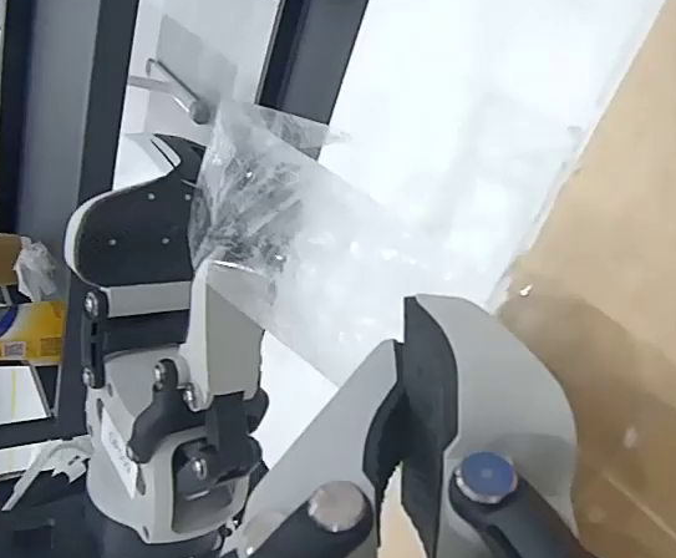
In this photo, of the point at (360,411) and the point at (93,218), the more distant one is the point at (93,218).
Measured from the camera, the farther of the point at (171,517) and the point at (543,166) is the point at (543,166).
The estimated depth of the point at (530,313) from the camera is 0.117 m.
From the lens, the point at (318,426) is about 0.098 m away.
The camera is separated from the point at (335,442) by 0.095 m.
